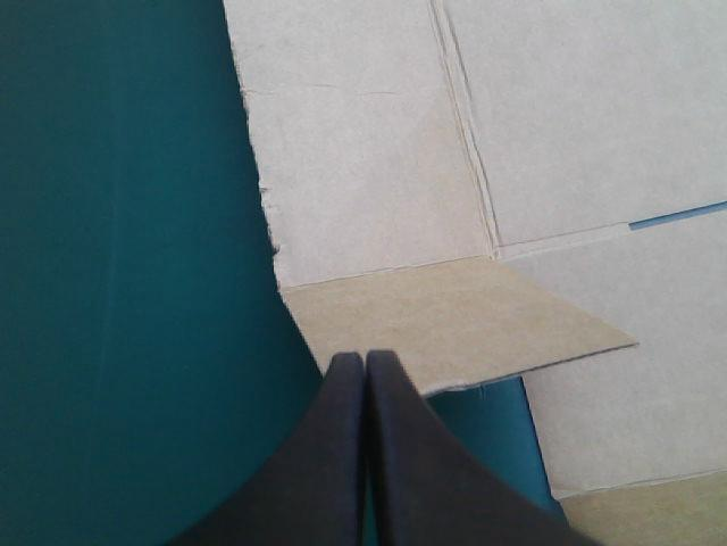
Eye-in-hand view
- depth to the spot at (721, 282): 9 inches
- the spot at (52, 178) observed depth: 12 inches
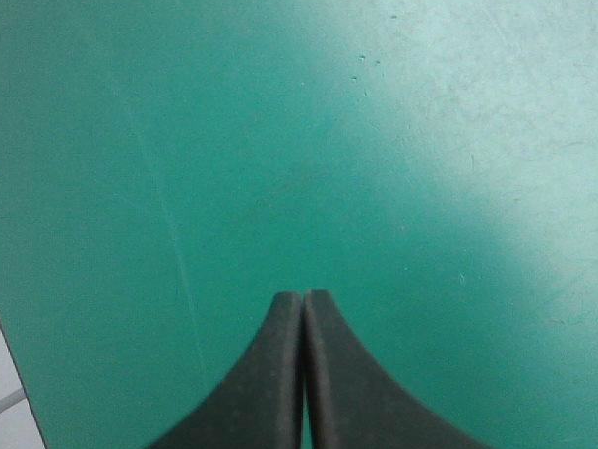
- depth to the spot at (528, 181): 11 inches
- the spot at (12, 242) observed depth: 16 inches
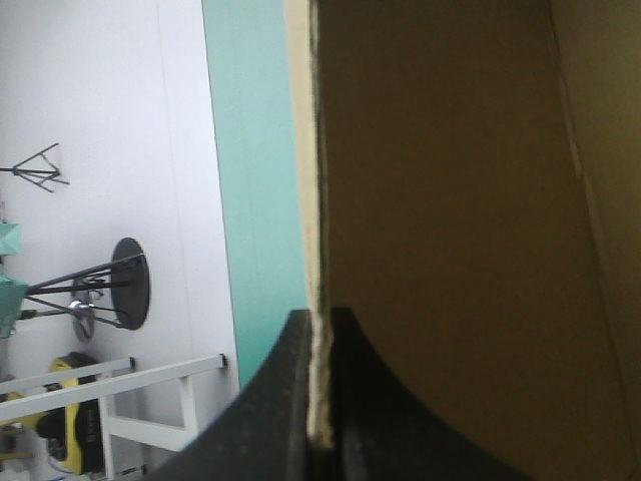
- depth to the spot at (109, 340): 98 inches
- the spot at (167, 322) observed depth: 82 inches
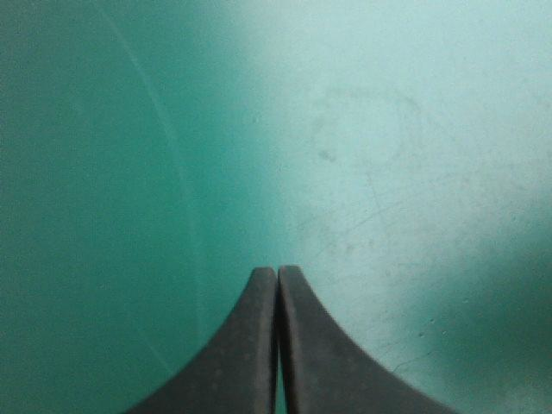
- depth to the spot at (340, 115): 15 inches
- the spot at (379, 72) observed depth: 15 inches
